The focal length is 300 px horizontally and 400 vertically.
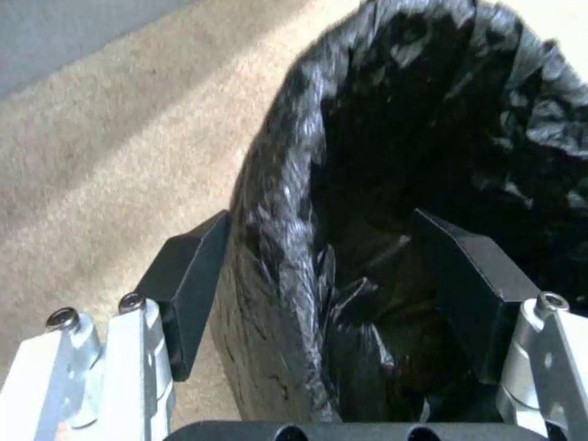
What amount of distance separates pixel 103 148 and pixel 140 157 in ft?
0.154

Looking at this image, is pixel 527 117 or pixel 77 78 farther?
pixel 77 78

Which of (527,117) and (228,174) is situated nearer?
(527,117)

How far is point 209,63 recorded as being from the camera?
1.467 feet

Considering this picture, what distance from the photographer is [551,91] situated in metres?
0.201

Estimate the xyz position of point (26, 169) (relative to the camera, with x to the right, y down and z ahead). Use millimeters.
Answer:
(-325, -50, 360)

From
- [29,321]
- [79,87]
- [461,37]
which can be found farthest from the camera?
[79,87]

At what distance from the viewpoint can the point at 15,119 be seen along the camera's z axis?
0.373m

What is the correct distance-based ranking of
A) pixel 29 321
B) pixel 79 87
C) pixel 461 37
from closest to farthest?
pixel 461 37 → pixel 29 321 → pixel 79 87

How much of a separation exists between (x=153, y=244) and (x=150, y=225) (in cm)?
2.0

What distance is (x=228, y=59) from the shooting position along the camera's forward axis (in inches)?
17.93

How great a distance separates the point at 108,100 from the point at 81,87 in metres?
0.037

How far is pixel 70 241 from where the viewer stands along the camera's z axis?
344 millimetres

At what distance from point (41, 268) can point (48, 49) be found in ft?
0.682

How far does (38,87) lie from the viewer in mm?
389

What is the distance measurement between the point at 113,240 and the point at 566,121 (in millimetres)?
429

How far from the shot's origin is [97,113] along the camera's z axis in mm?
395

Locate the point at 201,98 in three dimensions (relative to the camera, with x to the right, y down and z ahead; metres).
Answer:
(-0.135, -0.135, 0.429)

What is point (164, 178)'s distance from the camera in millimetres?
386

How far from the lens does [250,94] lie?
1.465 ft

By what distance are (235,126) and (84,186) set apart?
7.76 inches

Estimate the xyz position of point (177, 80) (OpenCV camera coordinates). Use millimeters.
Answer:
(-170, -155, 430)

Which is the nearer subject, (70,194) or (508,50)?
(508,50)
